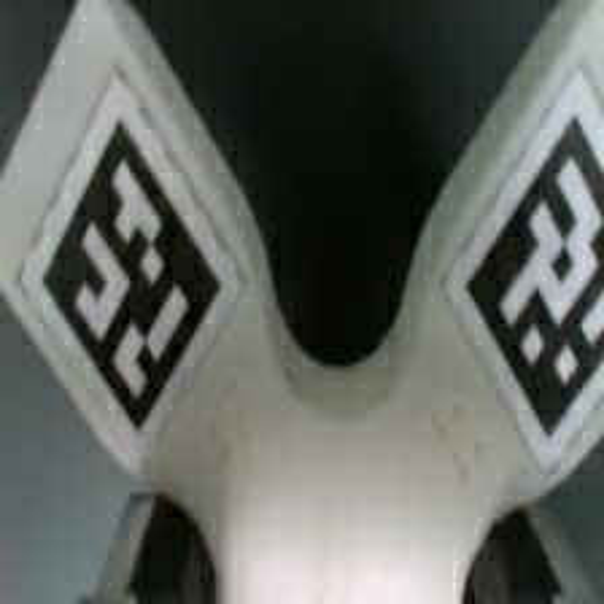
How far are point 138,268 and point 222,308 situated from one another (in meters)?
0.013

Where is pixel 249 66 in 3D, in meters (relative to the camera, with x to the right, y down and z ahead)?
(-0.013, -0.030, 0.100)

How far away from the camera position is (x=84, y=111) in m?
0.061

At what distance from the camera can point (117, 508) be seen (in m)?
0.119

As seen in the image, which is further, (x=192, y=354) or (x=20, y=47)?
(x=20, y=47)

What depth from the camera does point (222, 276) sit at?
66mm

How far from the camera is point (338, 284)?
107 mm

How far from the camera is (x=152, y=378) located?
0.069 metres

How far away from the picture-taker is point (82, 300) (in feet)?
0.218

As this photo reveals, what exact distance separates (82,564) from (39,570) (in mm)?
13

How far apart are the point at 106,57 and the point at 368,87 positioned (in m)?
0.059

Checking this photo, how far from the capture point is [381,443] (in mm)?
70

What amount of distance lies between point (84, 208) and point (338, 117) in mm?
57

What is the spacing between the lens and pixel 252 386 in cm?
6.9

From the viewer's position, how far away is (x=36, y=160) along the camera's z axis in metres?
0.063

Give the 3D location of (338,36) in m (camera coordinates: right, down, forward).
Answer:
(0.007, -0.034, 0.098)

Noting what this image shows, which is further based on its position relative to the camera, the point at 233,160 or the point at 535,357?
the point at 233,160

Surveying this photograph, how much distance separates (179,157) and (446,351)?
44mm

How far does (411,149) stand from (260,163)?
0.036 meters

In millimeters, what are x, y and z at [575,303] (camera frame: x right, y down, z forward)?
(40, 1, 64)

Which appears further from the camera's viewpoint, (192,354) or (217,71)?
(217,71)
